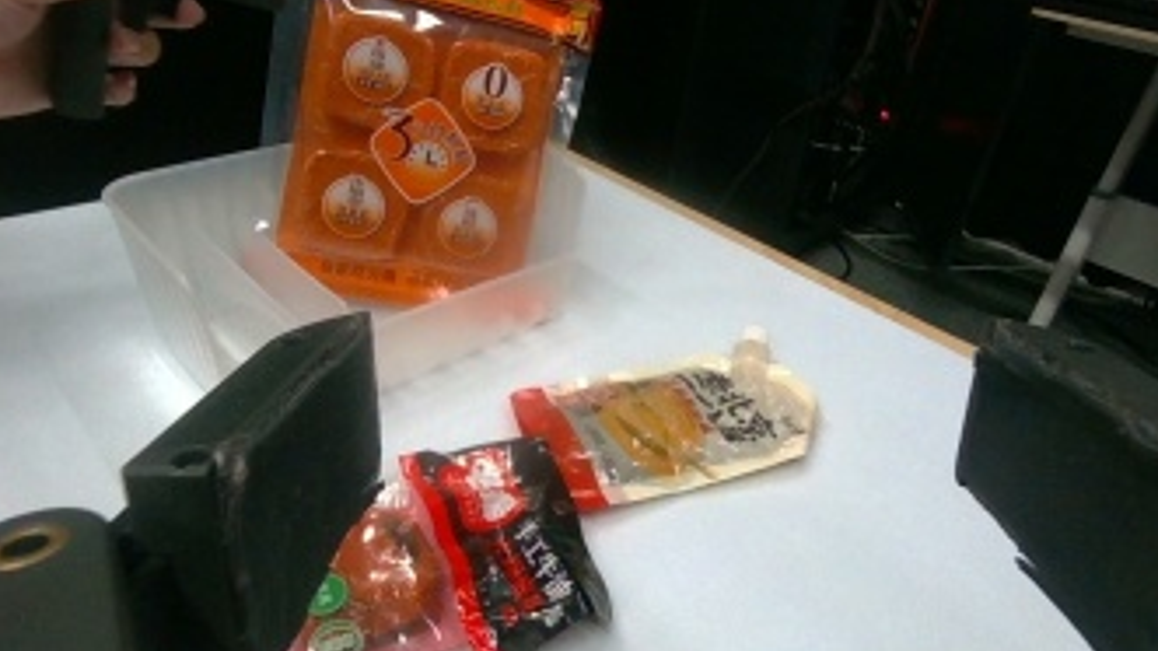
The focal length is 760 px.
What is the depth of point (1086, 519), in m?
0.076
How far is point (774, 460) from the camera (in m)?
0.385
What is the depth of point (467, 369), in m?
0.439
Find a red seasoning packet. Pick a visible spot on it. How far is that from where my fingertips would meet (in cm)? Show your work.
Where the fingertips would meet: at (653, 368), depth ≈ 11.2 cm
Red seasoning packet: at (488, 488), depth ≈ 34.4 cm
Forward = object depth - fingertip depth = 34.4 - 11.2 = 23.2 cm
Right of the fingertips ≈ -5.6 cm
Down from the fingertips ≈ 6.8 cm
Distance = sqrt(forward^2 + right^2 + down^2) = sqrt(23.2^2 + (-5.6)^2 + 6.8^2) = 24.8 cm
